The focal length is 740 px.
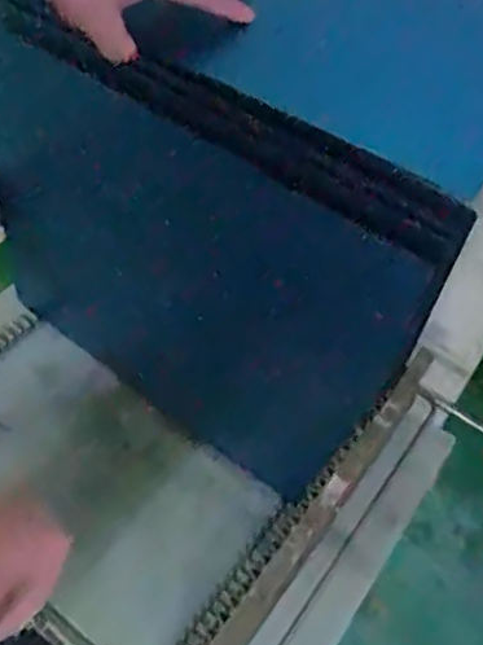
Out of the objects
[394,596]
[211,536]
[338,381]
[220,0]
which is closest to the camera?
[220,0]

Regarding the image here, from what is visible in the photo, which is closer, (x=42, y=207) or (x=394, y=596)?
(x=42, y=207)

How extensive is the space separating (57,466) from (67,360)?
12.7 centimetres

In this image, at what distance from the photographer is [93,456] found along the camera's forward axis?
91.0 cm

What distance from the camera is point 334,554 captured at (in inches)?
32.51

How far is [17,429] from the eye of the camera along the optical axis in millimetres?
899

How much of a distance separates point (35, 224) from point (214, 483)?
366 mm

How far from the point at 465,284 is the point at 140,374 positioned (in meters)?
0.382

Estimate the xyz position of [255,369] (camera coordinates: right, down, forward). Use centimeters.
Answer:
(1.4, 4.7, 75.5)

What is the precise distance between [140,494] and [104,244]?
309mm

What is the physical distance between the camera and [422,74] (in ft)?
3.218

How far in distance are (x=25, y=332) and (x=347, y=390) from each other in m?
0.433

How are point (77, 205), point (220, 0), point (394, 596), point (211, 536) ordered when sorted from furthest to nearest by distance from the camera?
1. point (394, 596)
2. point (211, 536)
3. point (77, 205)
4. point (220, 0)

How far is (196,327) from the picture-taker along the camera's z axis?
782 mm

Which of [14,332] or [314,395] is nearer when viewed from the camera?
[314,395]

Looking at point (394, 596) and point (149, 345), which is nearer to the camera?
point (149, 345)

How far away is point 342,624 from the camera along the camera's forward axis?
779 millimetres

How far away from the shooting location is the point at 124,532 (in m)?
0.891

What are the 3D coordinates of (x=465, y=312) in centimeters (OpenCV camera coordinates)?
(23.2, -1.0, 76.8)

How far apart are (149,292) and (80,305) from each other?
0.122m

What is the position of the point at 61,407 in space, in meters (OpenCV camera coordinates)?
(-0.219, 0.102, 0.916)

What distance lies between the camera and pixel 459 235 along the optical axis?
57.5cm

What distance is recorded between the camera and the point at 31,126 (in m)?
0.740
